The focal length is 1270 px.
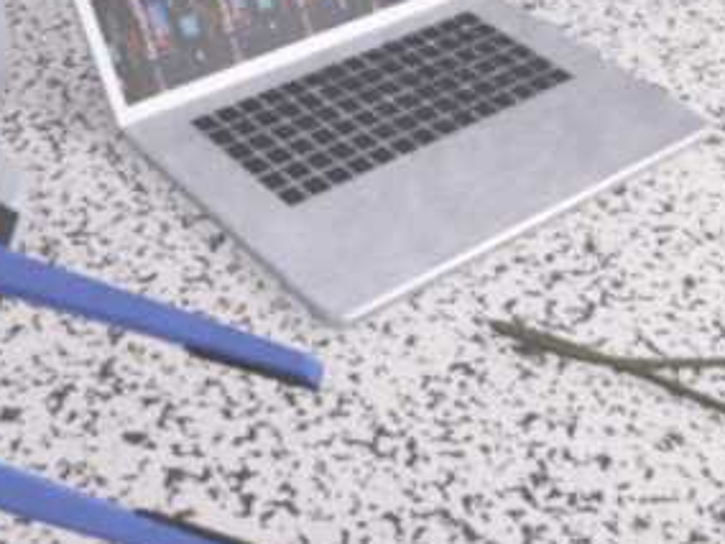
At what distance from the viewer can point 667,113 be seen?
91.1 cm

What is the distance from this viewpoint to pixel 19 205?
29.28 inches

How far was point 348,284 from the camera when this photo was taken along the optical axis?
748 millimetres

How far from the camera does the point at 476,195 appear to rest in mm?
822

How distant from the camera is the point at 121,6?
0.841 m

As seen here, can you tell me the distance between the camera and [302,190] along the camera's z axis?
0.810 metres

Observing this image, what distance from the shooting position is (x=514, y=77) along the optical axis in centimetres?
92.7

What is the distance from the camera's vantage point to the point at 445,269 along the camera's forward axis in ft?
2.523
